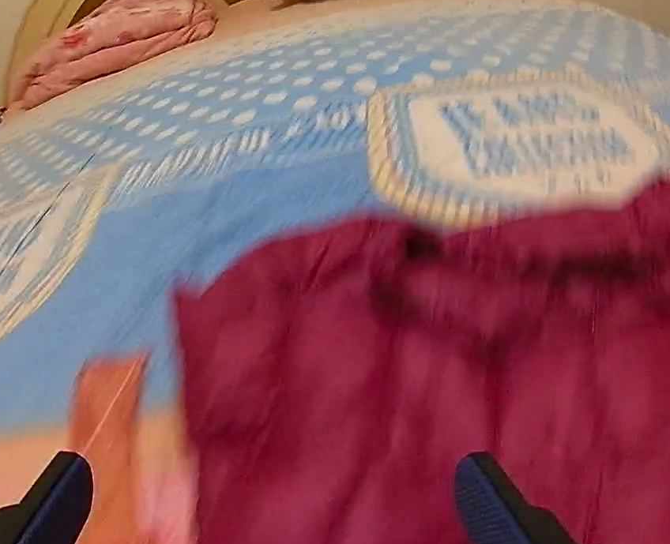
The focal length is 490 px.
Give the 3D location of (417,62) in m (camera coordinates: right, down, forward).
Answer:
(0.113, -0.272, 0.590)

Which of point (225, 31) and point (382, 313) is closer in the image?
point (382, 313)

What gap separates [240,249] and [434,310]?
0.16m

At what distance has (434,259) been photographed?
0.25 metres

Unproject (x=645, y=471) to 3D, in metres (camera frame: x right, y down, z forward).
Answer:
(0.111, 0.065, 0.135)

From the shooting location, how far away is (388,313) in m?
0.22

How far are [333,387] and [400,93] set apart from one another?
1.355ft

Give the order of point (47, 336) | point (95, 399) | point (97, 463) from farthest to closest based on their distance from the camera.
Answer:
point (47, 336) > point (95, 399) > point (97, 463)

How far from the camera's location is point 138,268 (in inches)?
13.26

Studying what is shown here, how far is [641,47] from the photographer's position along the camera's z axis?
0.60m

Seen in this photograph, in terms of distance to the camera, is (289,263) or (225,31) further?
(225,31)

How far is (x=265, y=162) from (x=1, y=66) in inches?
62.82

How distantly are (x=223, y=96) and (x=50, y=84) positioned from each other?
2.271 feet

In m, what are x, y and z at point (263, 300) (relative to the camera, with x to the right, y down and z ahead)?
(-0.035, 0.014, 0.241)

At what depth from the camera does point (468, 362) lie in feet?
0.61

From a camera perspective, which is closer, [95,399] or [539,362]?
[539,362]

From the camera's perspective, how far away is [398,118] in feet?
1.51

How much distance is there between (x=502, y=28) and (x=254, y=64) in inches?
16.05

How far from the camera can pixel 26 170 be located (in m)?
0.61

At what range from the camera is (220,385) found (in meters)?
0.20

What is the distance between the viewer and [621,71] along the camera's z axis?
0.52 metres

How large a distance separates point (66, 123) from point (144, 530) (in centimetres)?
78.5

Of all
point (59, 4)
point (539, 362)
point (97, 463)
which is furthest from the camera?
point (59, 4)
